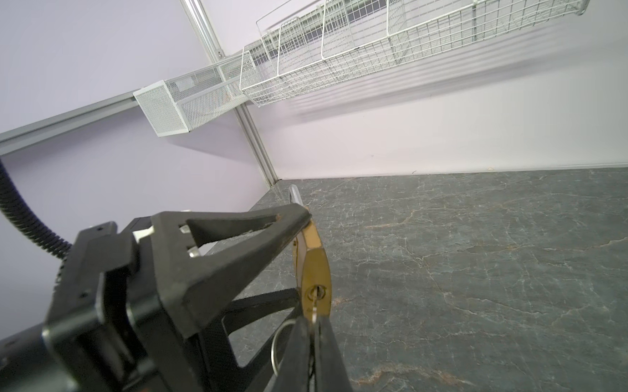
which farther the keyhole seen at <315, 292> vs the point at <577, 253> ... point at <577, 253>
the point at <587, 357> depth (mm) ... 244
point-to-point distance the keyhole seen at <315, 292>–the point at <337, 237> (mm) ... 389
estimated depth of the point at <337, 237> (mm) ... 514
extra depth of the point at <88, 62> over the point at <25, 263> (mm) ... 74
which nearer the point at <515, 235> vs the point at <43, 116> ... point at <515, 235>
